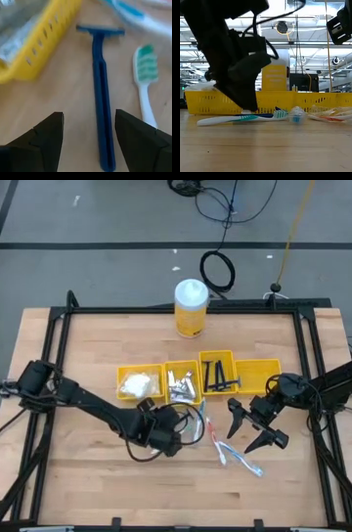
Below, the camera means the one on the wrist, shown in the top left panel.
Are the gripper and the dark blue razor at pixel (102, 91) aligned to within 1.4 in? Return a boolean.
true
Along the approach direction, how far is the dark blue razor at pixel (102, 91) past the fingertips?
1.0 in
